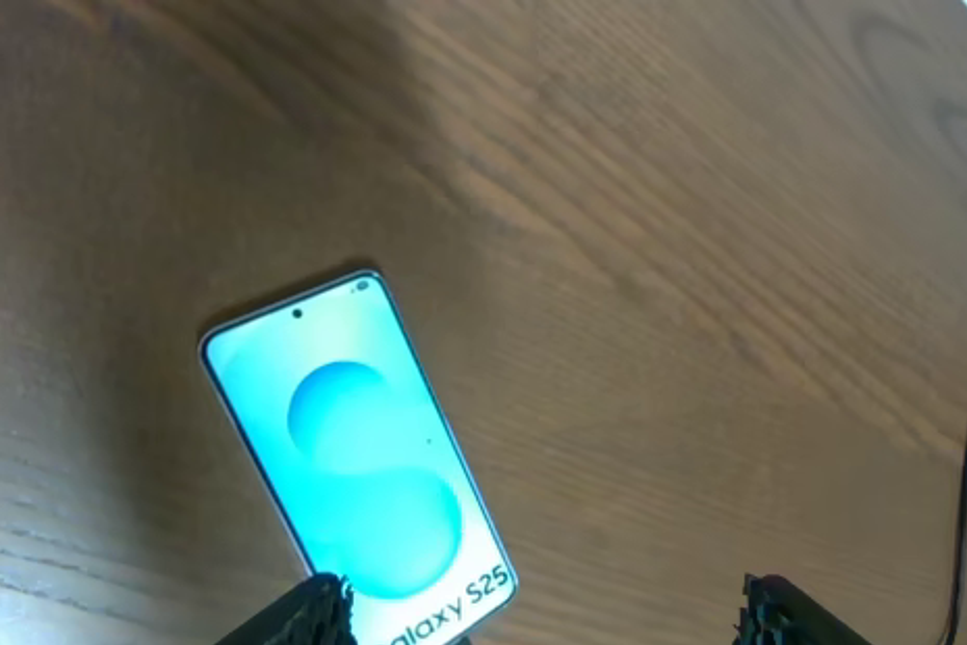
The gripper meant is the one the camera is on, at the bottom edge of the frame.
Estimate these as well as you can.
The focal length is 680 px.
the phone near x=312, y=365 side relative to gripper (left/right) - left
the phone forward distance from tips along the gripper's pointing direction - 14.5 cm
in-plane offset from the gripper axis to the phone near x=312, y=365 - 8.1 cm left; 3.0 cm down
